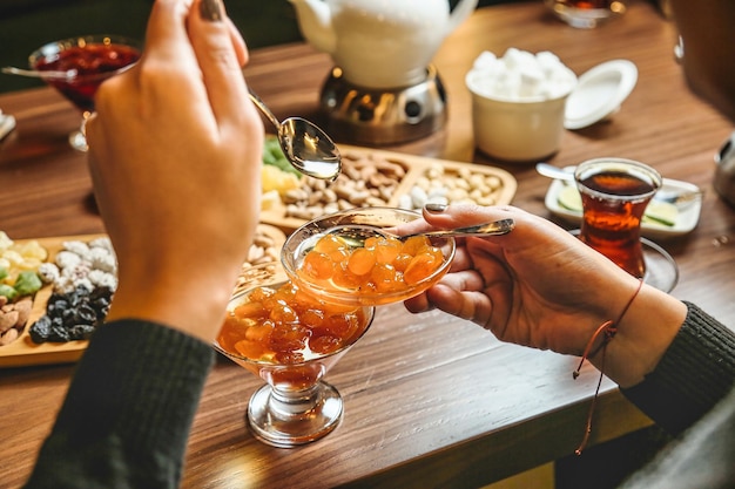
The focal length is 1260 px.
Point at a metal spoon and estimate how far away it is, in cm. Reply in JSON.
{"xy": [375, 231], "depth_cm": 72.9}
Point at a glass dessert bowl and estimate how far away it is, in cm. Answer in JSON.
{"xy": [289, 354], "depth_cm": 65.8}
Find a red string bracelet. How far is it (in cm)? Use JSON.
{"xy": [586, 354], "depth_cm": 71.4}
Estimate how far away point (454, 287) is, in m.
0.732
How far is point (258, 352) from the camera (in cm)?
65.6
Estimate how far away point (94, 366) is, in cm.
55.1
